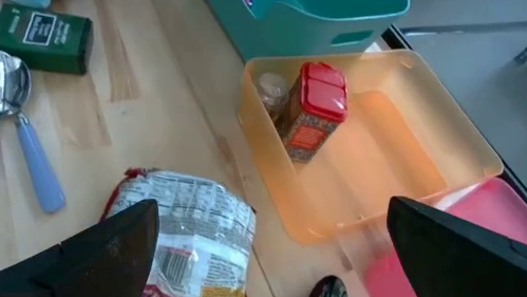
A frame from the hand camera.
[request] Turning the camera which way, right or left, would fail to move the orange tray seen at [407, 149] toward the centre of the frame?
[reply] left
[request] To hide the part of the orange tray seen at [407, 149], which half of the photo should you cover, the left or right?
[reply] right
